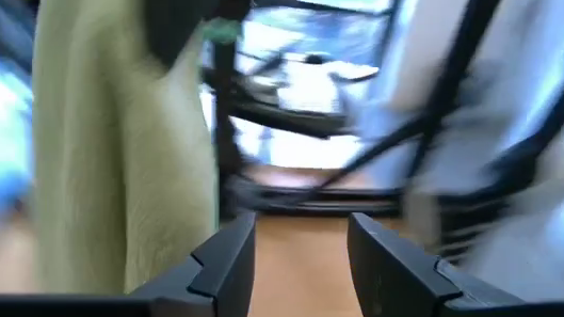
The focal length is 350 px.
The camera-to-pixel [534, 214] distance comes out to 702 mm.
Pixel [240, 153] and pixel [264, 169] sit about 186 mm from each other.
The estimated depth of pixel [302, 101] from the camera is 923 mm.
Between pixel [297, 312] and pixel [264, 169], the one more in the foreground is pixel [297, 312].
